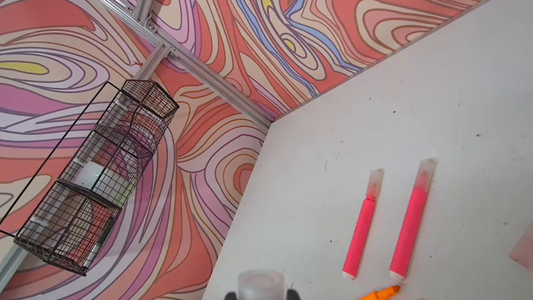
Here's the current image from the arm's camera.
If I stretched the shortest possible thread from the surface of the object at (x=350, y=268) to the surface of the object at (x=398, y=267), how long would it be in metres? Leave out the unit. 0.04
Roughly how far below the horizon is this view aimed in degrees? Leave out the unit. 21
